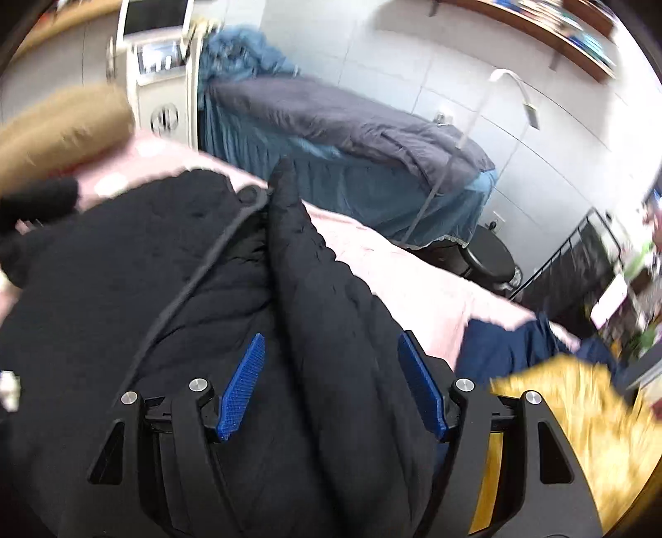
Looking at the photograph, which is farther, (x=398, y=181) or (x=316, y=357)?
(x=398, y=181)

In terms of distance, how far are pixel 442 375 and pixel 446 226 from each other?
2.730 ft

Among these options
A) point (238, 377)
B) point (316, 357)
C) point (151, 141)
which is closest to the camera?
point (238, 377)

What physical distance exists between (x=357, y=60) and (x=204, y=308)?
178.0 centimetres

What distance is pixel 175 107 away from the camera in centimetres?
81.1

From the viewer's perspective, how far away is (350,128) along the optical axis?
2.496 ft

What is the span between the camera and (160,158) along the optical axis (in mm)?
468

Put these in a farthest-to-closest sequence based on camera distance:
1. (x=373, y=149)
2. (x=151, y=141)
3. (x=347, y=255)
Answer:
(x=373, y=149), (x=151, y=141), (x=347, y=255)

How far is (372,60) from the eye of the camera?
1169mm

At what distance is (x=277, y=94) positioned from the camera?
1.032 m

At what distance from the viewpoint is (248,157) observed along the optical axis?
1203 mm

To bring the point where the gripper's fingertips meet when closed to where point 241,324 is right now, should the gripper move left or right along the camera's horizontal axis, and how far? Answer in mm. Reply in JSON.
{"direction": "left", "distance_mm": 65}

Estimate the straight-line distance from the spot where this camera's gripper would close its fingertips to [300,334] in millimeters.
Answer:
38

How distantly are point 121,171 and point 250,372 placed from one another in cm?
60.8

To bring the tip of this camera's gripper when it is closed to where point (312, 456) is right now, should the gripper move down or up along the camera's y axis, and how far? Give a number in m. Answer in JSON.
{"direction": "down", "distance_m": 0.080}

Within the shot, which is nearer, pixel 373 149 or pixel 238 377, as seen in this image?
pixel 238 377

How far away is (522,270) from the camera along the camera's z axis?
3.598 feet

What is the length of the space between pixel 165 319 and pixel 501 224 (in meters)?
1.436

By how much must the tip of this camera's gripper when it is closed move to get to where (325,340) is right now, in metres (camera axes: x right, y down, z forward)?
(-0.003, 0.007, 0.026)

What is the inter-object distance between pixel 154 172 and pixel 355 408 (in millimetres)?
572

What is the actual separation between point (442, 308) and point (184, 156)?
0.630m

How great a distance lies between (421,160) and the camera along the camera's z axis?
25.78 inches

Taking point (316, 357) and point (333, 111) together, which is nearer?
point (316, 357)

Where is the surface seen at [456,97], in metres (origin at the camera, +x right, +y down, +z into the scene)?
(0.667, -0.906, 0.983)

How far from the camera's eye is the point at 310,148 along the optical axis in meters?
0.891

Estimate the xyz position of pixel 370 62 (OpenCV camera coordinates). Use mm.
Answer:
(258, -1306, 1188)

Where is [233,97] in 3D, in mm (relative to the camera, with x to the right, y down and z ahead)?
(-515, -935, 1072)
